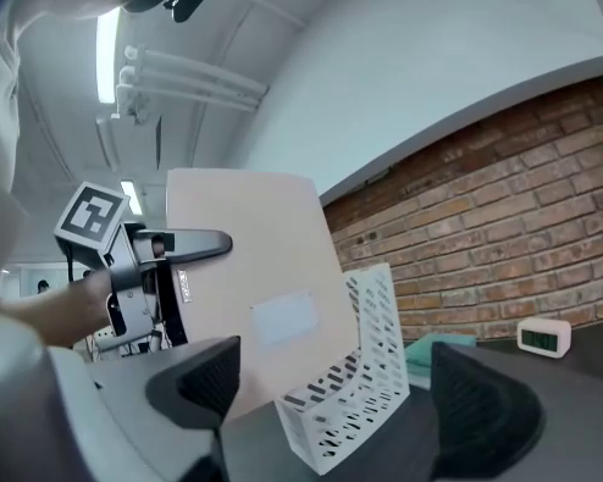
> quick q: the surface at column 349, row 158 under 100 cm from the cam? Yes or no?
Yes.
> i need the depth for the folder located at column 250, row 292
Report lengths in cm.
22.5 cm.
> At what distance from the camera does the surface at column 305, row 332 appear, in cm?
24.2 cm.
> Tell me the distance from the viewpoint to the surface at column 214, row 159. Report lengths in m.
2.794 m.
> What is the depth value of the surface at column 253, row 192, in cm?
27.2 cm.
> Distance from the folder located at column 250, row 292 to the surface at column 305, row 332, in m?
0.095 m.
